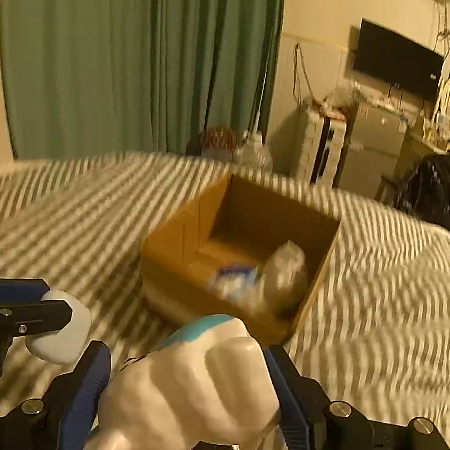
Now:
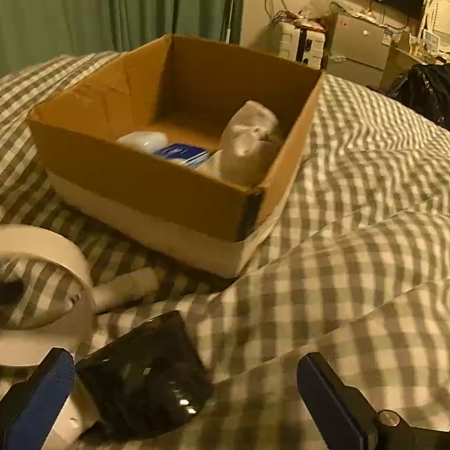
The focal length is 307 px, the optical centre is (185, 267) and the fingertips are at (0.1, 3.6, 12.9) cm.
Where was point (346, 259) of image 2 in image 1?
[338, 361]
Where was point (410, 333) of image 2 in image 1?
[368, 410]
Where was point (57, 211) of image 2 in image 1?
[141, 308]
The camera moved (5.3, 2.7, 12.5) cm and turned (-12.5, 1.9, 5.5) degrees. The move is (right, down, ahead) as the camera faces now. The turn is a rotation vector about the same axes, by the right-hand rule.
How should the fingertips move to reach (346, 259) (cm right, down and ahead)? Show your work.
Match in image 1: (338, 361)
Lens distortion: too large to triangulate
Depth: about 18.3 cm
Right of the camera: about 10.7 cm
Down from the camera: about -0.6 cm
Offset = (right, down, depth) - fingertips = (10.7, -0.6, 18.3) - (0.1, 3.6, 12.9) = (10.6, -4.2, 5.4) cm
Between the fingers? no
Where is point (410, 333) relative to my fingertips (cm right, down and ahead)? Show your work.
Match in image 1: (368, 410)
Lens distortion: too large to triangulate
Depth: about 12.1 cm
Right of the camera: about 11.3 cm
Down from the camera: about 3.3 cm
Offset = (right, down, depth) - fingertips = (11.3, 3.3, 12.1) - (0.1, 3.6, 12.9) = (11.2, -0.3, -0.8) cm
Between the fingers? no
